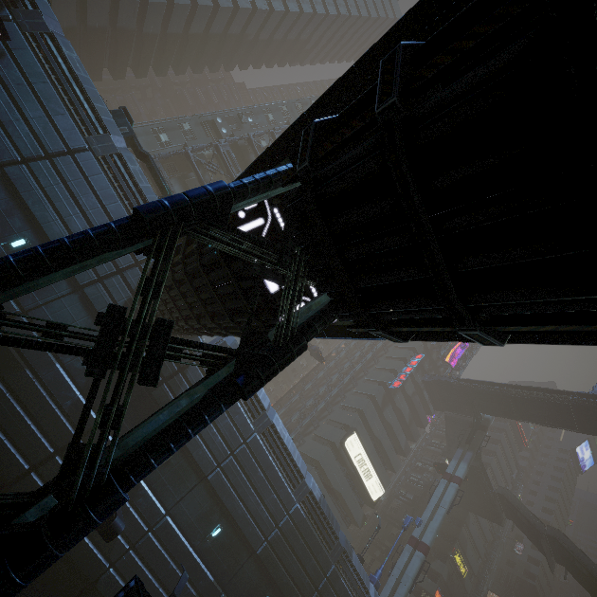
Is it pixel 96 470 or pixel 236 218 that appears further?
pixel 236 218

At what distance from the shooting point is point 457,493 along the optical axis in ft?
119

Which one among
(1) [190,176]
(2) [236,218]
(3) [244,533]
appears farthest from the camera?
(1) [190,176]

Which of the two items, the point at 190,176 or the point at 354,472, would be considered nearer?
the point at 190,176

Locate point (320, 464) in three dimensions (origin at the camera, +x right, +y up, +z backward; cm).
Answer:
(264, -1976, -3601)

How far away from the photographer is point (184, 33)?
129 feet

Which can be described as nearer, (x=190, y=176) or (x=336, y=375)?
(x=190, y=176)

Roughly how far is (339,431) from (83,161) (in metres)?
37.2

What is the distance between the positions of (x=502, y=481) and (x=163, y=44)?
91.1 metres

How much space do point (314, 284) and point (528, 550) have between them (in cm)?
9230

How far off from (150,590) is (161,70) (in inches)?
2169

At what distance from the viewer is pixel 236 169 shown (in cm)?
3587

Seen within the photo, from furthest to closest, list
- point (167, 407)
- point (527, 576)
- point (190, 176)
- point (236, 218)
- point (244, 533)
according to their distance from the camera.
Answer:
point (527, 576) > point (190, 176) > point (244, 533) > point (236, 218) > point (167, 407)

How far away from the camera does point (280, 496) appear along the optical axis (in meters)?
19.5

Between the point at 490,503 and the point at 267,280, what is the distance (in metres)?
59.3

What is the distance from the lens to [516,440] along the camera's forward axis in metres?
64.2

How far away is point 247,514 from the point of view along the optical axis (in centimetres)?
1815

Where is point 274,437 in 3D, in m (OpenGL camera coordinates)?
(-1.61, -9.22, -20.11)

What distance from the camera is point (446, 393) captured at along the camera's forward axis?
45.9 m

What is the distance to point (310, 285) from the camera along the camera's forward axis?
6.81 meters

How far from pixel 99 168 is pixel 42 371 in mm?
10040

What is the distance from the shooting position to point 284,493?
775 inches

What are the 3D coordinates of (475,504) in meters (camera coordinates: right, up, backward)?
(28.38, -33.13, -48.89)
